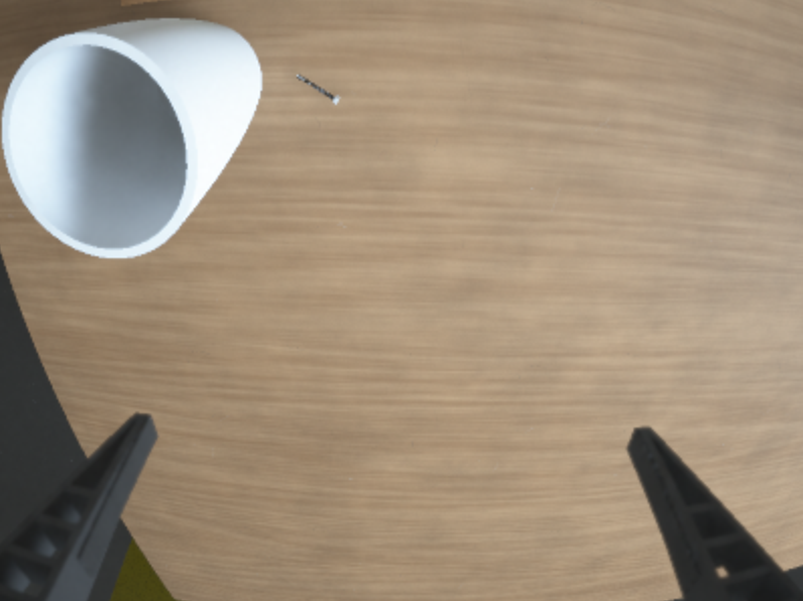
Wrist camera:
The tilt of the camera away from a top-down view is 34°.
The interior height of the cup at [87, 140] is 12.6 cm.
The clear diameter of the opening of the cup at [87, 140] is 8.1 cm.
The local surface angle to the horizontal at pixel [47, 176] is 89°.
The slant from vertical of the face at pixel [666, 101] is 90°.
